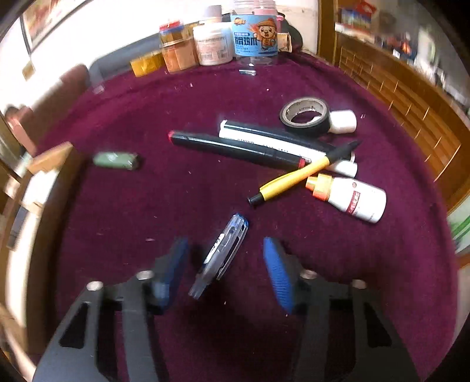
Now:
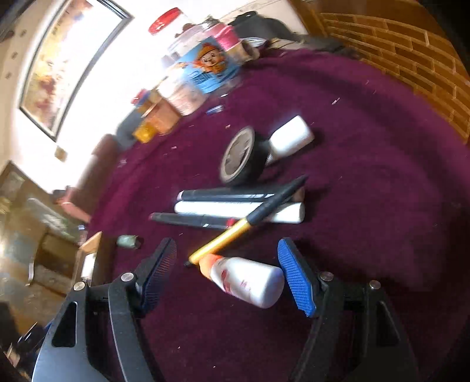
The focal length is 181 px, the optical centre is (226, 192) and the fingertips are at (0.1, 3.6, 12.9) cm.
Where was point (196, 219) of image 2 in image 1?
[255, 148]
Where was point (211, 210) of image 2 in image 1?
[275, 145]
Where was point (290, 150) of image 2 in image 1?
[340, 130]
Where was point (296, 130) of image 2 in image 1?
[349, 119]
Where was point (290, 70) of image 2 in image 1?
[328, 77]
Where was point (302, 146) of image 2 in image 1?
[347, 132]
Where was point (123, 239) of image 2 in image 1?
[107, 156]
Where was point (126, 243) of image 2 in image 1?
[113, 161]
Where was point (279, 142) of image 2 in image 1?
[335, 120]
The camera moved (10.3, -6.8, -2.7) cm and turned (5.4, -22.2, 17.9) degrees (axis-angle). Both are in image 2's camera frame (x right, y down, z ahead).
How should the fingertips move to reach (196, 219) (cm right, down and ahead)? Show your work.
Match in image 1: (255, 148)
Lens distortion: small
Corrected for the turn = (255, 148) rotated by (-5.4, 22.2, -17.9) degrees = (318, 142)
Shift in x = 318 - 196 = 122 px
Pixels from centre = 318 - 226 = 92 px
Depth = (focal length × move right - pixels from centre × move ahead) / shift = (181 × 10.3 - 92 × (-2.7)) / 122 = (1864.3 - (-248.4)) / 122 = 2112.7 / 122 = 17.3 cm
Right of the camera = (x - centre x) × depth / focal length = (196 - 226) × 17.3 / 181 = -2.9 cm
Down from the camera = (y - centre y) × depth / focal length = (219 - 192) × 17.3 / 181 = 2.6 cm
Offset = (right, down, depth) - fingertips = (-2.9, 2.6, 17.3) - (0.1, 3.6, 12.9) = (-3.0, -1.0, 4.4) cm
Is that point where the fingertips would close? no
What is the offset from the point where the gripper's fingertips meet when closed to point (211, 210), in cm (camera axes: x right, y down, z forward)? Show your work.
Match in image 1: (275, 145)
Lens distortion: small
Corrected for the turn = (275, 145) rotated by (-5.4, 22.2, -17.9) degrees = (341, 129)
Shift in x = 341 - 211 = 130 px
Pixels from centre = 341 - 226 = 115 px
Depth = (focal length × move right - pixels from centre × move ahead) / shift = (181 × 10.3 - 115 × (-2.7)) / 130 = (1864.3 - (-310.5)) / 130 = 2174.8 / 130 = 16.7 cm
Right of the camera = (x - centre x) × depth / focal length = (211 - 226) × 16.7 / 181 = -1.4 cm
Down from the camera = (y - centre y) × depth / focal length = (210 - 192) × 16.7 / 181 = 1.7 cm
Offset = (right, down, depth) - fingertips = (-1.4, 1.7, 16.7) - (0.1, 3.6, 12.9) = (-1.5, -1.9, 3.8) cm
Is that point where the fingertips would close? no
